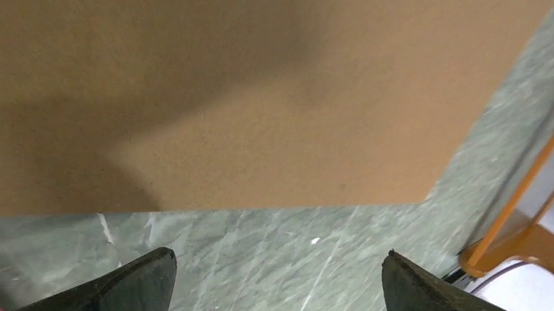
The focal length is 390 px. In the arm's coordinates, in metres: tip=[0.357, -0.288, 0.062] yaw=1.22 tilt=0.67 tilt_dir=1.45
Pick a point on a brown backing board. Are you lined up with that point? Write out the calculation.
Brown backing board: pixel (116, 102)
Spot straight below the gripper: (217, 193)
Error right in the image ≈ -0.031 m
Error up in the image ≈ 0.055 m
Image right, in the arm's axes = (cos(yaw), sin(yaw)) = (cos(1.22), sin(1.22)) = (0.344, 0.939)
Image up, in the arm's axes = (-sin(yaw), cos(yaw)) = (-0.939, 0.344)
Move = error right · image right + error up · image up = -0.031 · (0.344, 0.939) + 0.055 · (-0.939, 0.344) = (-0.062, -0.010) m
New position = tip + move = (0.357, -0.288) + (-0.062, -0.010) = (0.295, -0.298) m
Distance to move = √((-0.062)² + (-0.010)²) = 0.063 m
Lined up (within 0.02 m)? 0.063 ≥ 0.02, so no
